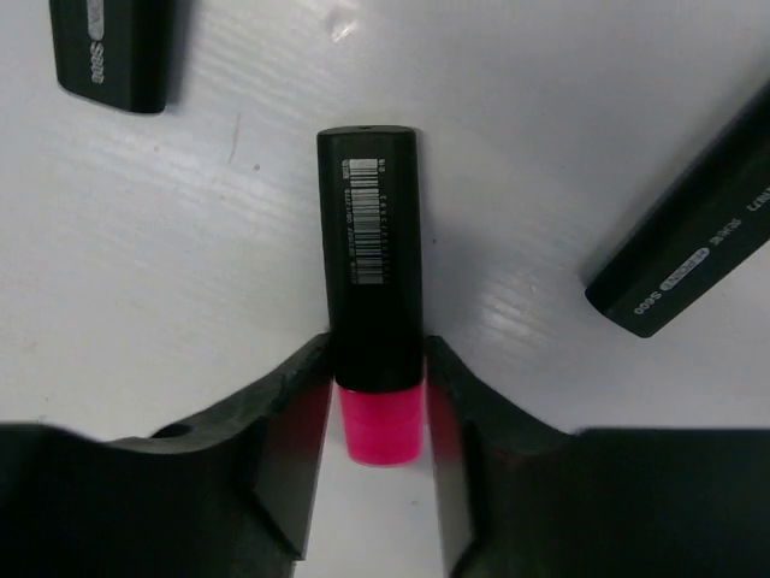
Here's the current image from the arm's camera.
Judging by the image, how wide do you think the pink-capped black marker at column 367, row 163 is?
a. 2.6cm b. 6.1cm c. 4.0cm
a
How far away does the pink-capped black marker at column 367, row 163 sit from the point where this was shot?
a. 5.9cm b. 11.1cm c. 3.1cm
b
